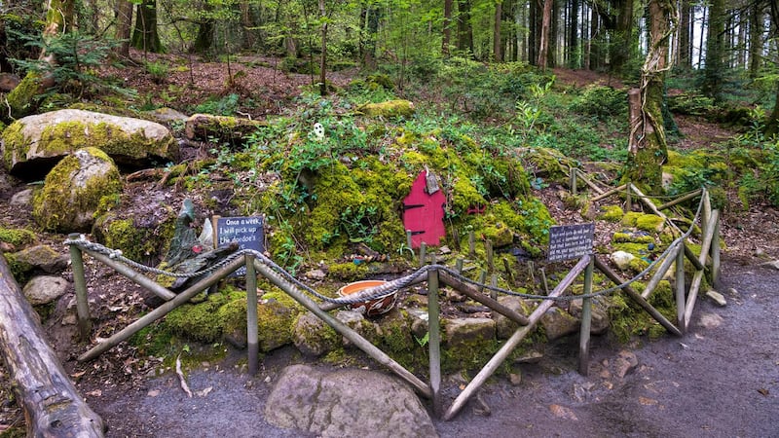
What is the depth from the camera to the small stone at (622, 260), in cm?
599.2
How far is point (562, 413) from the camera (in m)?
3.820
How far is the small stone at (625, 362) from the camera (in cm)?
448.4
